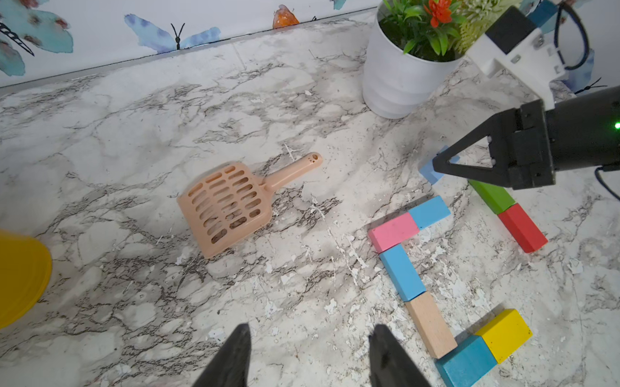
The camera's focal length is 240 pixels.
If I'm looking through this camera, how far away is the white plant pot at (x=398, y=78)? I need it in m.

It's 0.336 m away.

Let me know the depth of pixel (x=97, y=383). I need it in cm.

It's roughly 22.8 cm from the lens.

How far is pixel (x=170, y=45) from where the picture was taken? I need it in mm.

Close to 427 mm.

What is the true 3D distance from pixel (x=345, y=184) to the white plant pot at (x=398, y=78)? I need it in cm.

Roughly 15.5 cm.

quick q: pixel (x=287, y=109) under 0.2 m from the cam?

No.

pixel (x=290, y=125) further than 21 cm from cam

Yes.

